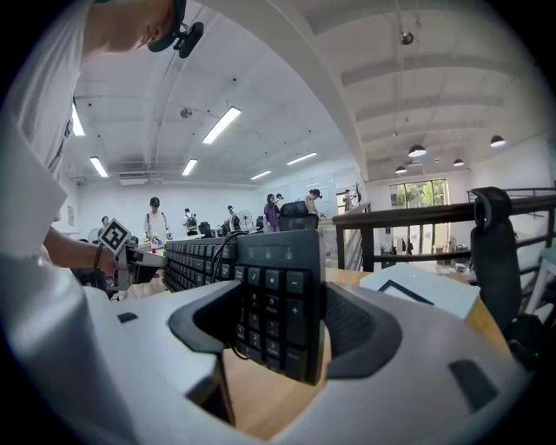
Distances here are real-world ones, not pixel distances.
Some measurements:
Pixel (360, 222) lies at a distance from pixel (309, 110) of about 3.76 m.
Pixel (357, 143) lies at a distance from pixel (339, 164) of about 3.12 m.
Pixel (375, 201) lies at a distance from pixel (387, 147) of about 2.76 m.
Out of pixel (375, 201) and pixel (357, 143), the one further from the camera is pixel (375, 201).
